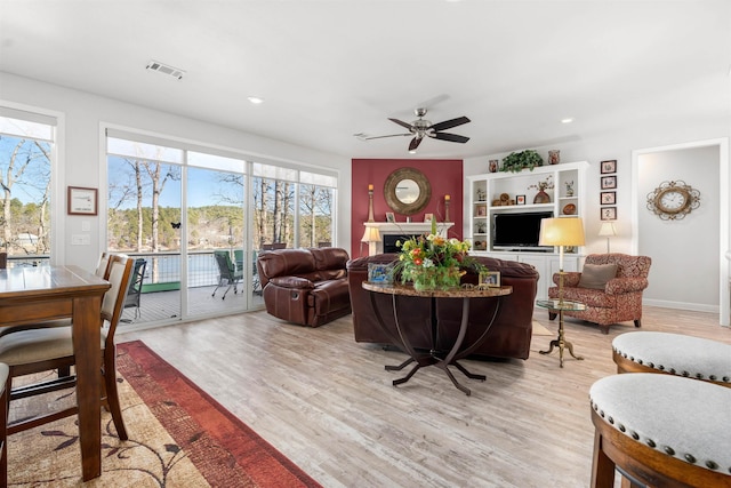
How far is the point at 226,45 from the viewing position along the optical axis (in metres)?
2.78

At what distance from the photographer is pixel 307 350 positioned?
3.34 metres

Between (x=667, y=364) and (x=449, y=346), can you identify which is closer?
(x=667, y=364)

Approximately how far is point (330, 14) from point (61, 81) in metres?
3.09

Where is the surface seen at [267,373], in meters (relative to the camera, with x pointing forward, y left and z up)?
(2.76, 0.81, -1.07)

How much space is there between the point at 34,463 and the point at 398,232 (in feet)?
18.9

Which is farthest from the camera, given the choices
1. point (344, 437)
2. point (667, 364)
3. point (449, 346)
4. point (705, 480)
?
point (449, 346)

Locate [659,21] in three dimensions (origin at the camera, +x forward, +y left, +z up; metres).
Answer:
(2.45, -2.16, 1.63)

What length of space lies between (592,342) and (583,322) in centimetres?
96

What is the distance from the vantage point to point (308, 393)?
240 centimetres

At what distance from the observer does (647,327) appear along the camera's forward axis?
13.9ft

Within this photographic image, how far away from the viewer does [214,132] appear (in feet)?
15.8

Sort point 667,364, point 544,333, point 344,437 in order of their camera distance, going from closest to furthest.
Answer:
point 667,364
point 344,437
point 544,333

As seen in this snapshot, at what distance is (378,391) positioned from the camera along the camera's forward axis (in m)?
2.44

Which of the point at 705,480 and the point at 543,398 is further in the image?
the point at 543,398

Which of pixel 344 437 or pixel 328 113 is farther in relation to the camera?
pixel 328 113

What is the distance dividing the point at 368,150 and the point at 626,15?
4.23m

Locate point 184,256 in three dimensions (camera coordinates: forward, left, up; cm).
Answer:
(451, 245, -17)

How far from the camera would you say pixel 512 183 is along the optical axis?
6.38m

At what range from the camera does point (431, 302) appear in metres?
2.97

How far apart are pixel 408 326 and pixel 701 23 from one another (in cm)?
327

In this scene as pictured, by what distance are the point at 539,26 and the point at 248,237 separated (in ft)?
14.5

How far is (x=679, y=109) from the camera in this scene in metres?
4.20
